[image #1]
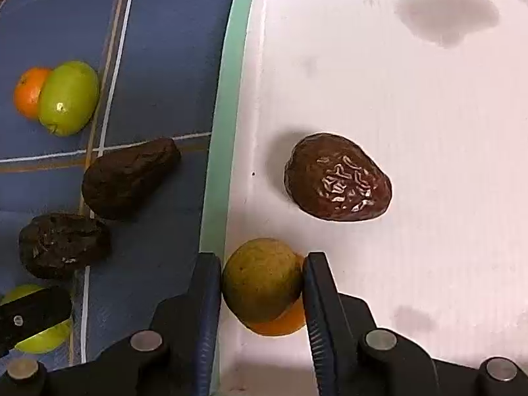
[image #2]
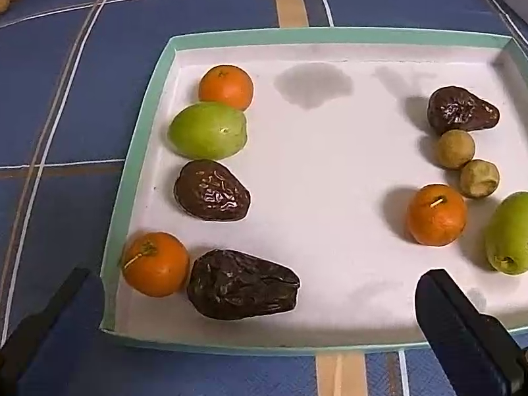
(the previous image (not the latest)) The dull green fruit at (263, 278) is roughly 1 inch across.
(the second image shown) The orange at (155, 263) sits 8 inches from the camera.
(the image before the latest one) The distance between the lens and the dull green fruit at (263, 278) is 4 inches.
